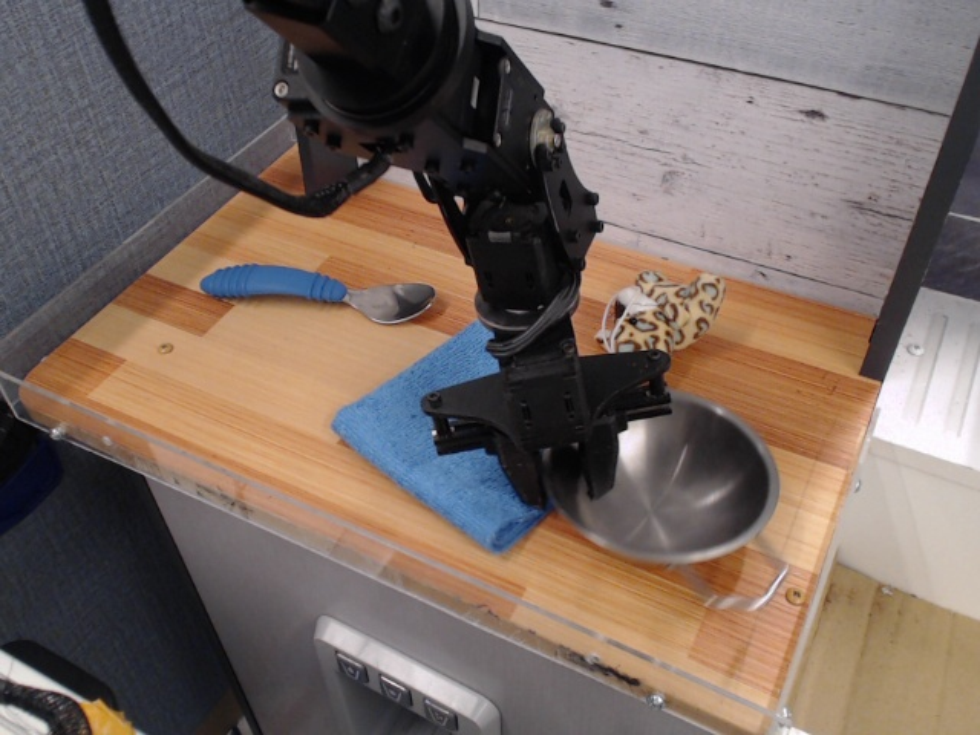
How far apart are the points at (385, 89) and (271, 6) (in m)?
0.034
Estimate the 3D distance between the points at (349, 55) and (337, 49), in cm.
0.3
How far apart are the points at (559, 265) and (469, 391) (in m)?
0.074
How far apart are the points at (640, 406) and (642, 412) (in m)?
0.004
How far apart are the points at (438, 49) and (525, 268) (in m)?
0.116
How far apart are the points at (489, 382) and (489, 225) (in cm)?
8.1
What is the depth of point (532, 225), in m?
0.326
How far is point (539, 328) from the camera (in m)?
0.340
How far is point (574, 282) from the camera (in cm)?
35.3
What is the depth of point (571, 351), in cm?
33.1
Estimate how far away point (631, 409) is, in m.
0.391
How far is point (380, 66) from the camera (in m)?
0.221
